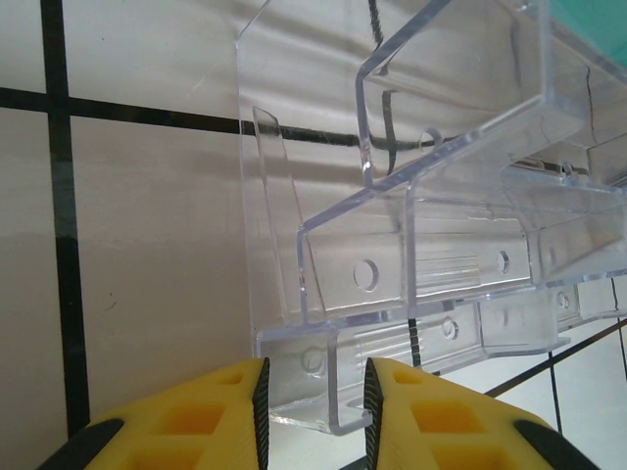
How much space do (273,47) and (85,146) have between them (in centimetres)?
6.1

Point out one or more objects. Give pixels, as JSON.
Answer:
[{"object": "teal-green card", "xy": [600, 18]}]

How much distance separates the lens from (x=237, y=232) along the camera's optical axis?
0.101 metres

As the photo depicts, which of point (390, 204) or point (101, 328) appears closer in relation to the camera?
point (101, 328)

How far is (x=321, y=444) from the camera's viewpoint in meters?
0.109

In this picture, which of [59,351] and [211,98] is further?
[211,98]

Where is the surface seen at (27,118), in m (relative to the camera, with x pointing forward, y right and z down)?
(0.077, -0.057, -0.024)

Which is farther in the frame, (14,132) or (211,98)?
(211,98)

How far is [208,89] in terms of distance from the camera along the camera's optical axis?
10.0 centimetres

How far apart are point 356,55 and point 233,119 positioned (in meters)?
0.056

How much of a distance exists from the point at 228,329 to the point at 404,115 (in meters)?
0.099

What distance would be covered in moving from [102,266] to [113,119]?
1.30 inches

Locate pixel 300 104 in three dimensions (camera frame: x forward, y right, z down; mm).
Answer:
(117, -3, -40)

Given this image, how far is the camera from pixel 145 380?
85 mm

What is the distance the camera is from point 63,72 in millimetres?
82

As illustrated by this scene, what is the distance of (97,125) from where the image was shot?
0.277 ft

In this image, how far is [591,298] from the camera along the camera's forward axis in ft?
0.751

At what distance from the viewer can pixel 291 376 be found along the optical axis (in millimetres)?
104
